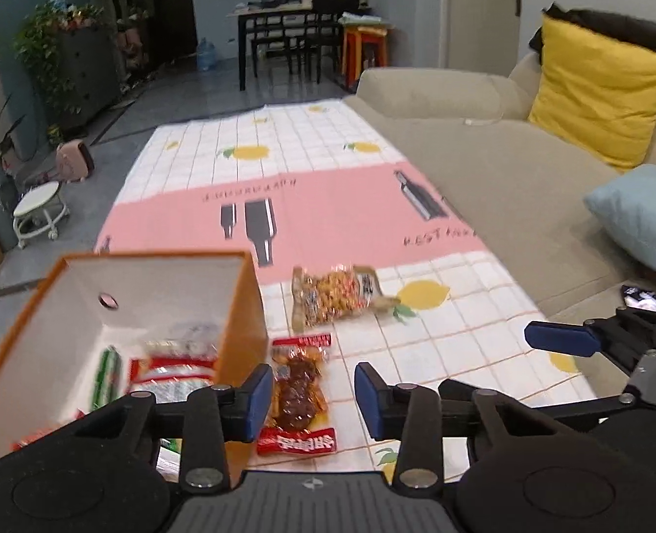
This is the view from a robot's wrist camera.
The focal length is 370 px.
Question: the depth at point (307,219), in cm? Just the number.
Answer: 53.4

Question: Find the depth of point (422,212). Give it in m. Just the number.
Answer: 0.541

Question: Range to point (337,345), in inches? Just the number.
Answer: 14.2

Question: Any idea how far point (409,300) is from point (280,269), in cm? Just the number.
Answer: 16.2

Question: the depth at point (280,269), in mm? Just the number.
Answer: 452

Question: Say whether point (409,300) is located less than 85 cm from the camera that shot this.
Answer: yes

